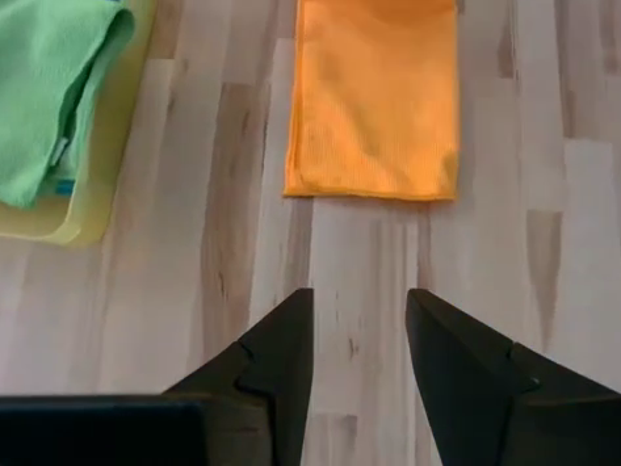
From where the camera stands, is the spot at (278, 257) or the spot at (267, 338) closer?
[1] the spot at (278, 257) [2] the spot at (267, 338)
2
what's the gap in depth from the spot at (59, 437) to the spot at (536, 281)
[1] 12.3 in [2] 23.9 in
1
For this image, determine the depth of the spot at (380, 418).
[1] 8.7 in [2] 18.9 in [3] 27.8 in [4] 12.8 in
4
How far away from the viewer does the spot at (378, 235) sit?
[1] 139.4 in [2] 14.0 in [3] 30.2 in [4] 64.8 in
2
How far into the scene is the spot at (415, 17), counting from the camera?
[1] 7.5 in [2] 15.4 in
2
